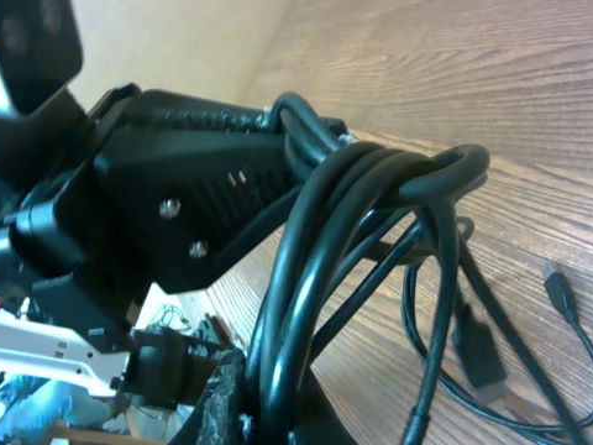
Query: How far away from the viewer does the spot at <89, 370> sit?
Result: about 0.405 metres
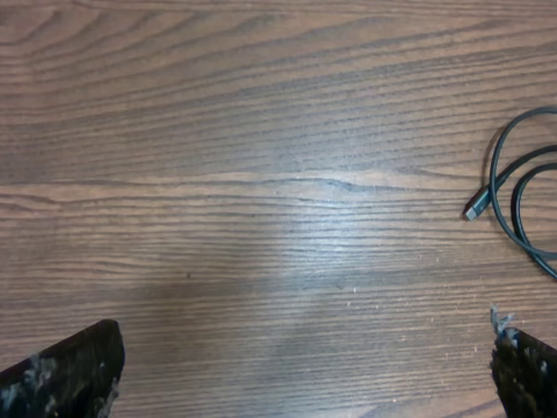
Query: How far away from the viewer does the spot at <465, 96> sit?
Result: about 0.276 metres
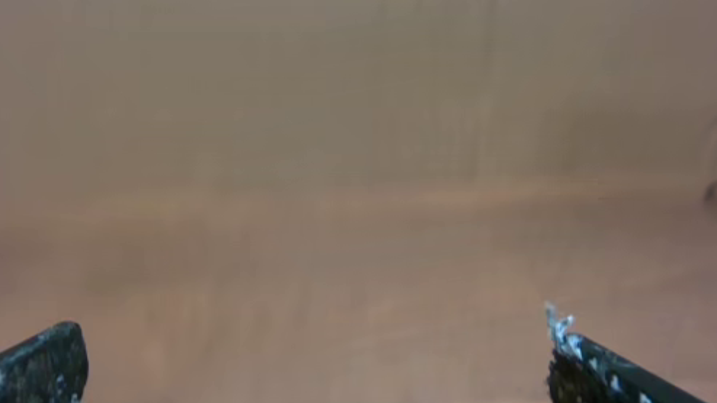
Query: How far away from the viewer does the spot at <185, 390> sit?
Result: about 0.336 metres
